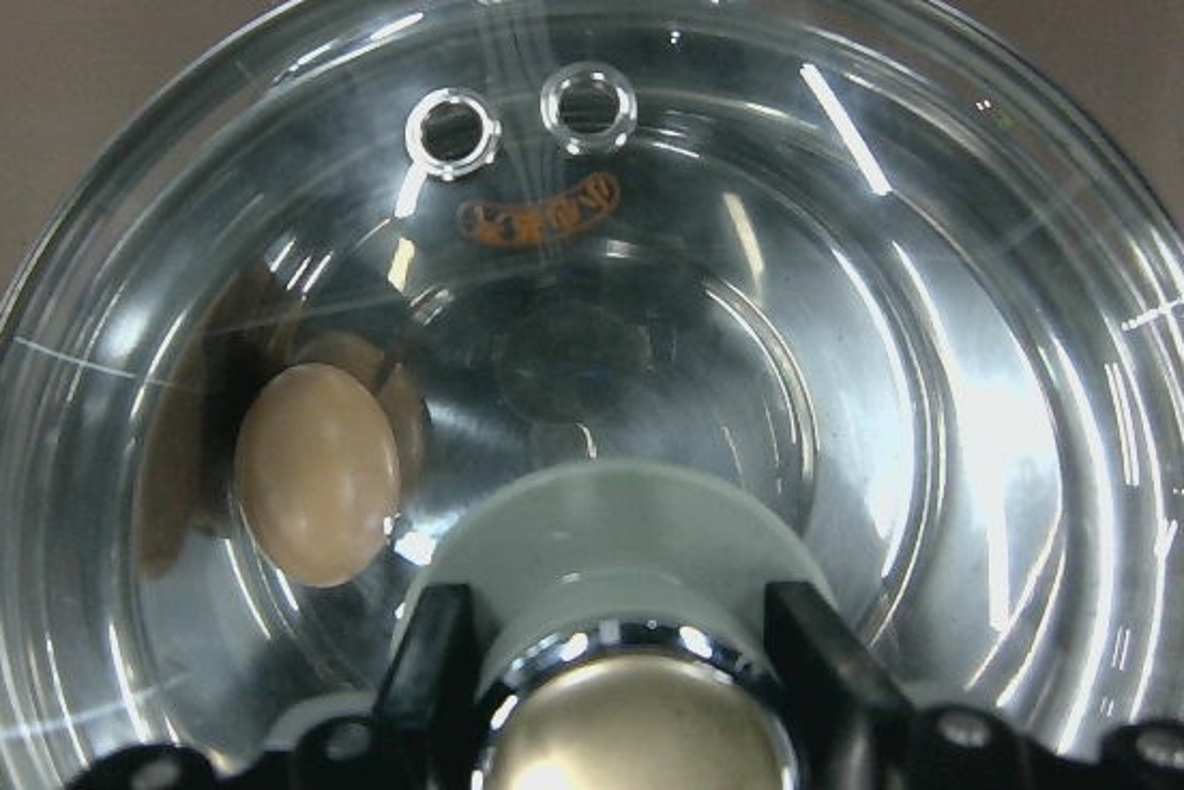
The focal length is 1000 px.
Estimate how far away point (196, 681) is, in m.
0.220
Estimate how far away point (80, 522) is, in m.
0.198
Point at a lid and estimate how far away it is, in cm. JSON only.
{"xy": [706, 200], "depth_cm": 25.5}
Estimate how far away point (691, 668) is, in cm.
12.8
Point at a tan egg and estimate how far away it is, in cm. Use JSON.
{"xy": [316, 469], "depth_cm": 25.3}
